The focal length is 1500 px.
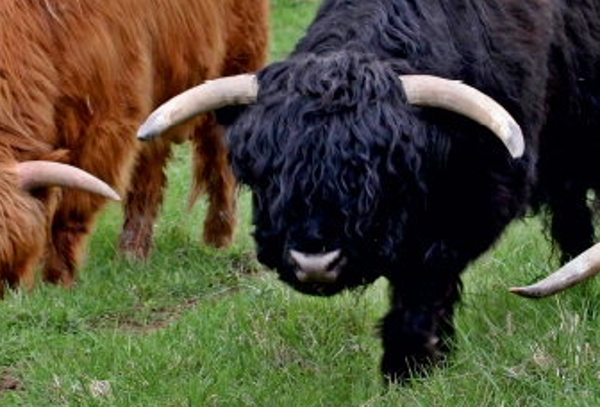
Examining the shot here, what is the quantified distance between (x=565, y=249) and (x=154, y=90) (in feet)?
8.51

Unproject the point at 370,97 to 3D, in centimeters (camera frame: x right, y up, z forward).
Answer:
(23, 35, 490)

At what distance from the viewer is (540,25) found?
18.1 feet

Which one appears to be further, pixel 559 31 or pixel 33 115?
pixel 33 115

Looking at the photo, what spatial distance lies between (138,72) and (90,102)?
389mm

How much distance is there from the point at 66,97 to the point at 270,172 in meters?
2.90

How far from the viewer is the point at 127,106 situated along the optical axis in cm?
796

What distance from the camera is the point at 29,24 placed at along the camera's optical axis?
7503 mm

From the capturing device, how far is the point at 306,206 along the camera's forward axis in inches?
194

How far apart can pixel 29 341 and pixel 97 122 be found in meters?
1.63

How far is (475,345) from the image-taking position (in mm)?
5803

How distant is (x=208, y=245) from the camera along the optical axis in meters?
9.09

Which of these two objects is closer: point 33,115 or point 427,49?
point 427,49

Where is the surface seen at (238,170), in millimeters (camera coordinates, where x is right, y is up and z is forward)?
(-208, 113, 5173)

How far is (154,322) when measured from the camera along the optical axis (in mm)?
7276

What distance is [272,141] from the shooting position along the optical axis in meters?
4.96

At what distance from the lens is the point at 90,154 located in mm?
7776

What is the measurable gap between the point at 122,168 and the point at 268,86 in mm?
2933

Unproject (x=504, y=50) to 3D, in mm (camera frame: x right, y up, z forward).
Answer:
(736, 551, 5378)

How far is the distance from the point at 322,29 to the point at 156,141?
320 centimetres
